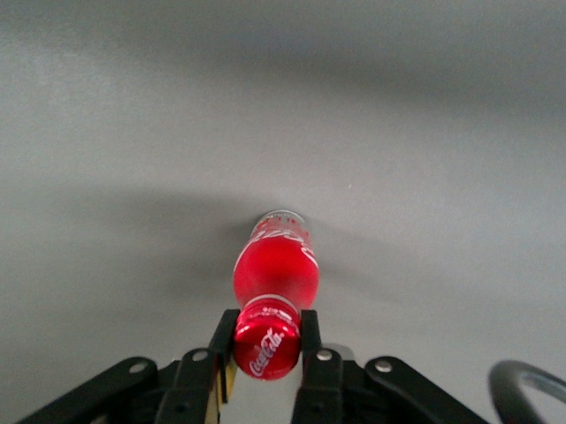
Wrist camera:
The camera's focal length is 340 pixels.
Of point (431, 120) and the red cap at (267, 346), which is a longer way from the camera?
Point (431, 120) is more distant.

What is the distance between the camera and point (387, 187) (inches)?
I'd say 11.5 in.

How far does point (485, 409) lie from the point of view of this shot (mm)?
Around 329 mm.

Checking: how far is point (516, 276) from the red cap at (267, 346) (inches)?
roughly 11.1 in

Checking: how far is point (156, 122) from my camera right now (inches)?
Maybe 11.2 in.

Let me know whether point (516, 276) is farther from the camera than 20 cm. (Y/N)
Y

